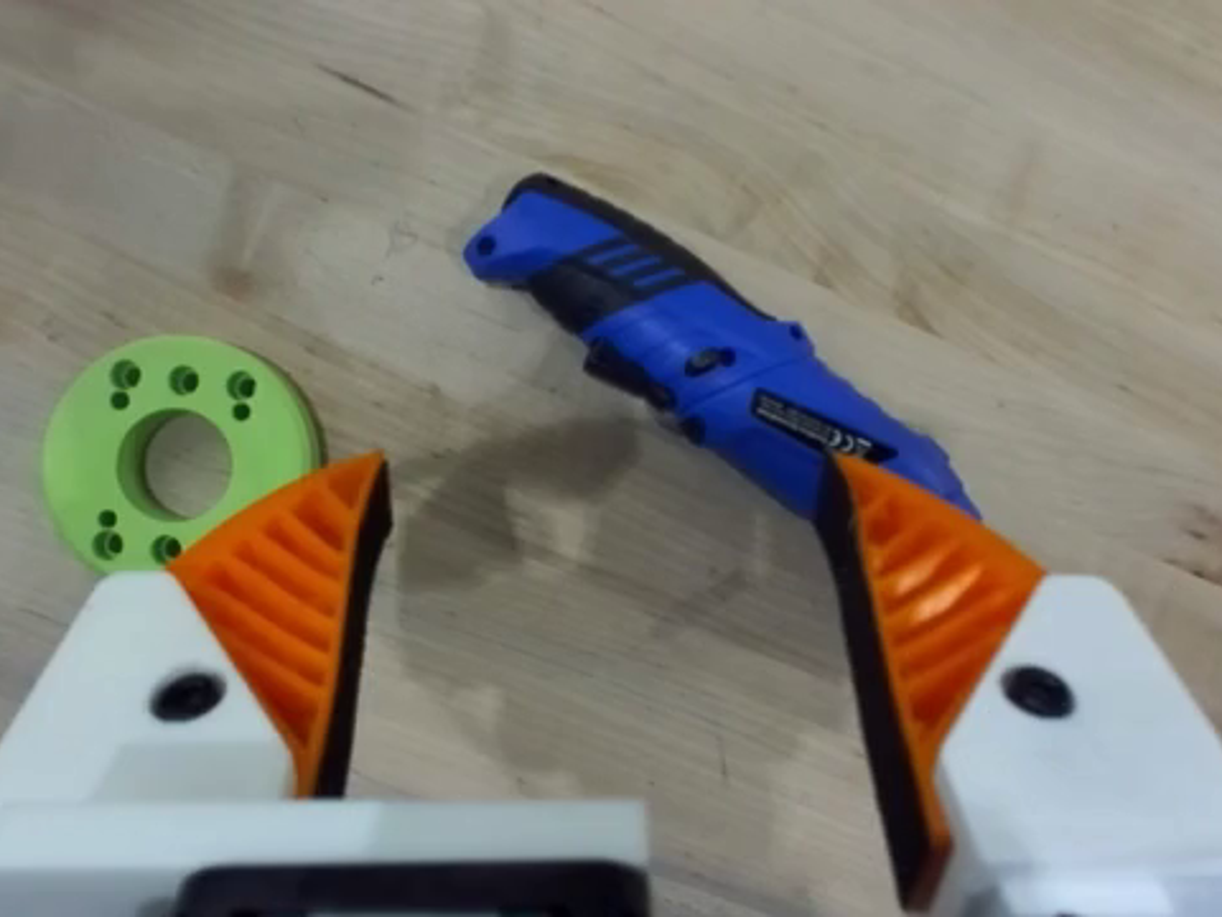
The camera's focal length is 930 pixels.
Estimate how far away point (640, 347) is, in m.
0.309
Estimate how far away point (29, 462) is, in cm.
32.5
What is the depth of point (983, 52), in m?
0.355
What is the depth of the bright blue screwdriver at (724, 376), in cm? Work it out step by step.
Actual size ≈ 4.9 cm
Edge pixels: (685, 435), (766, 315)
Size in pixels = √((766 - 685)² + (435 - 315)²) = 145 px
Distance = focal length × actual size / size in pixels = 930 × 4.9 / 145 = 31.4 cm
